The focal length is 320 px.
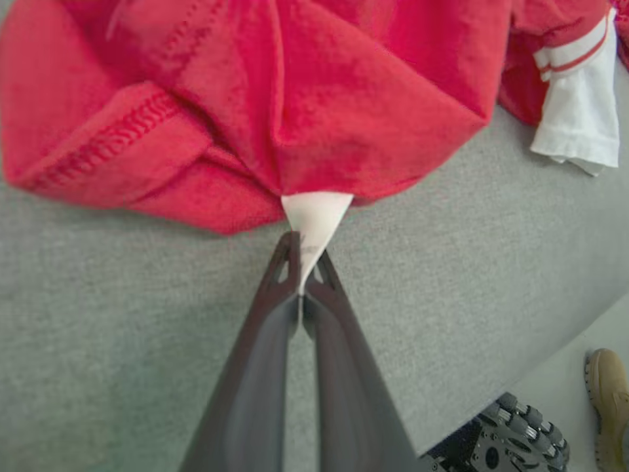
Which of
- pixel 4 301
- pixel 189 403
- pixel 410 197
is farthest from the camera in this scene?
pixel 410 197

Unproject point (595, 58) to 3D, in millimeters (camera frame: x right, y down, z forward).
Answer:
(145, -91, 163)

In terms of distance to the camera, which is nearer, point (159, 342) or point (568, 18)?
point (159, 342)

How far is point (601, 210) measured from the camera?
249 millimetres

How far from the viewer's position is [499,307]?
6.82 inches

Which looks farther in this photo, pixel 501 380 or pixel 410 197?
pixel 501 380

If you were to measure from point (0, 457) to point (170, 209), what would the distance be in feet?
0.253

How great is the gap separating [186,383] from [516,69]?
0.735ft

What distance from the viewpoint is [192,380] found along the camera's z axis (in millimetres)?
96

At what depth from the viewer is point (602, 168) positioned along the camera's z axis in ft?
0.788

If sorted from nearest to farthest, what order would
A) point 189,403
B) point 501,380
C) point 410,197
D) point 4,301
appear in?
point 4,301 → point 189,403 → point 410,197 → point 501,380

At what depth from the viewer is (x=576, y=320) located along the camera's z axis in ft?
0.720

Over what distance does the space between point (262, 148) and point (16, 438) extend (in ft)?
0.335

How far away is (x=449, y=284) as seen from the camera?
15.4 centimetres

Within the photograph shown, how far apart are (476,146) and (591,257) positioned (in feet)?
0.449

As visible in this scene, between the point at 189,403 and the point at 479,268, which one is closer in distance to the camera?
the point at 189,403

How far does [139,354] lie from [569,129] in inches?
9.24

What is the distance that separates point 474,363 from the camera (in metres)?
0.164

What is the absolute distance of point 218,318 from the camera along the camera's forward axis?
0.101 meters

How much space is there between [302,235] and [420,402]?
3.91 inches

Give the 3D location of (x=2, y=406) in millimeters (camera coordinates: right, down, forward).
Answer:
(-79, 44, 73)

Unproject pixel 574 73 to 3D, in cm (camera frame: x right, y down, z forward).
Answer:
(13.4, -8.3, 16.4)

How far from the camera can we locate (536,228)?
0.196 m
